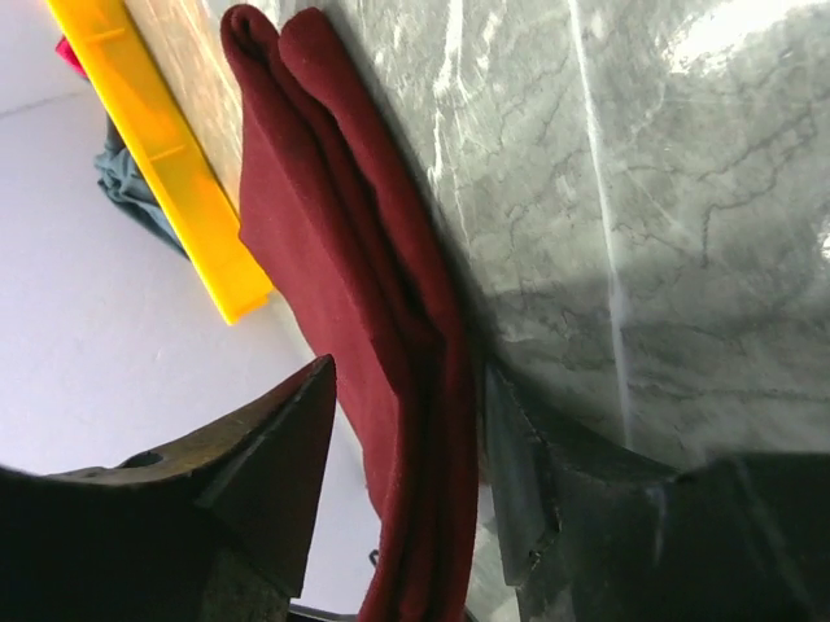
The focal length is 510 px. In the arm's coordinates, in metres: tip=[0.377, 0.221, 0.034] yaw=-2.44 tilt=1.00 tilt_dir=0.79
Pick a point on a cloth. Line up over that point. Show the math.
Cloth: at (335, 220)
Where the gripper would land: (468, 336)
Error right in the picture ~ -0.029 m
Error up in the picture ~ 0.038 m
Picture right, in the arm's axes = (cos(yaw), sin(yaw)) = (cos(-2.44), sin(-2.44)) = (-0.764, -0.645)
Picture up, in the arm's axes = (-sin(yaw), cos(yaw)) = (0.645, -0.764)
Move = error right * picture right + error up * picture up = -0.029 * (-0.764, -0.645) + 0.038 * (0.645, -0.764) = (0.047, -0.010) m
New position = tip + move = (0.377, 0.221) + (0.047, -0.010) = (0.424, 0.211) m
Length of the move = sqrt(0.047**2 + (-0.010)**2) = 0.048 m
Already lined up (within 0.02 m)? 0.048 >= 0.02, so no
